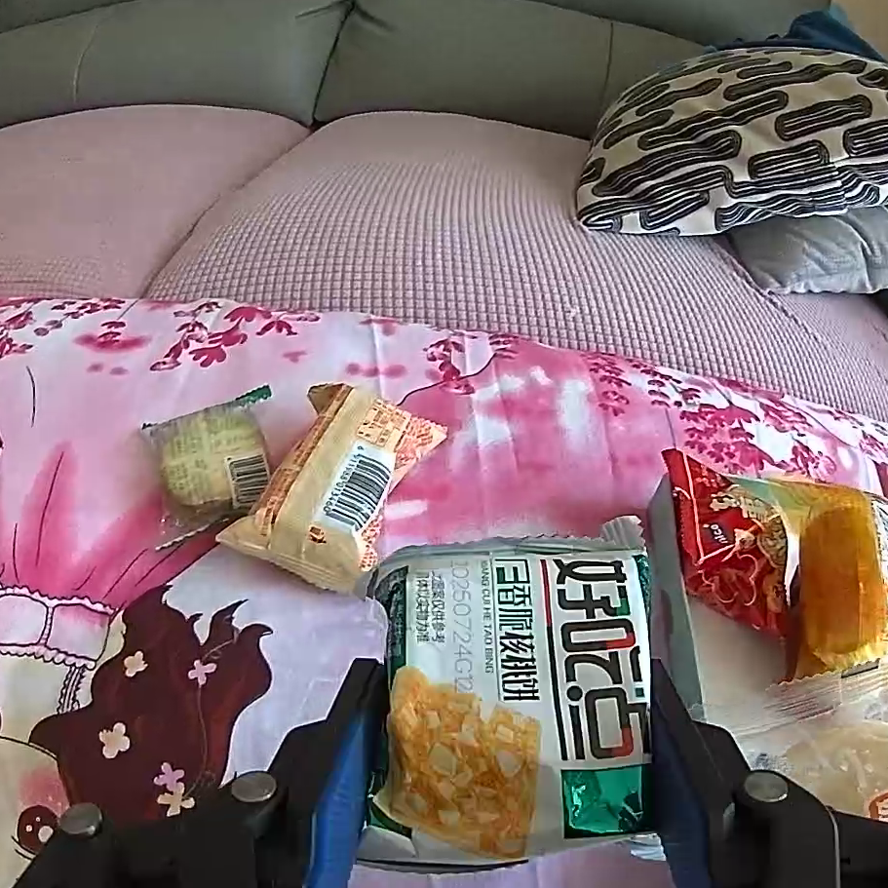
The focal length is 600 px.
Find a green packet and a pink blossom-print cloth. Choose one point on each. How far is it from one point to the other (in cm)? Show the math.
Green packet: at (518, 644), depth ≈ 10.6 cm
Pink blossom-print cloth: at (15, 560), depth ≈ 19.0 cm
Gap across the image ≈ 20.7 cm
Depth gap = 19.0 - 10.6 = 8.4 cm
Distance = √(gap across the image² + depth gap²) = √(20.7² + 8.4²) = 22.3 cm
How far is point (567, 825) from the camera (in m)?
0.092
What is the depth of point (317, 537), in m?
0.210
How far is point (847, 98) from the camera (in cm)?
34.2
